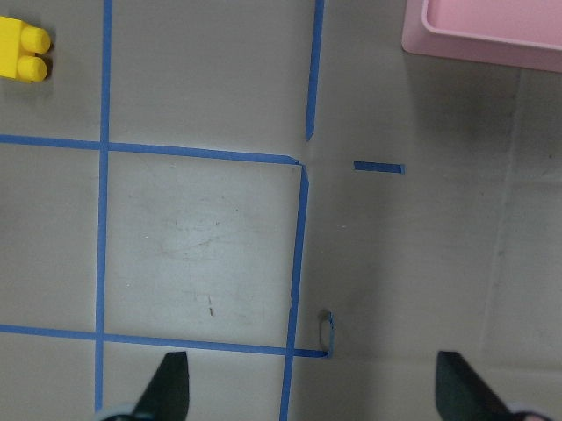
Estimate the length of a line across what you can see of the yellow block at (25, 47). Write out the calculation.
True size ≈ 6.2 cm
Opposite edges: (25, 23), (25, 81)
Size in the image = 81 − 23 = 58 px
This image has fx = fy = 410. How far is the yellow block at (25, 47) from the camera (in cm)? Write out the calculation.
Distance from the camera = focal length × true size / size in the image = 410 × 6.2 / 58 = 43.8 cm
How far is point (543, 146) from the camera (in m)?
0.474
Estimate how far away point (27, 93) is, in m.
0.471
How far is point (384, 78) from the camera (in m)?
0.464
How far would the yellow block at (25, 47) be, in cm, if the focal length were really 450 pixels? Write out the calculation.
Distance from the camera = focal length × true size / size in the image = 450 × 6.2 / 58 = 48.1 cm
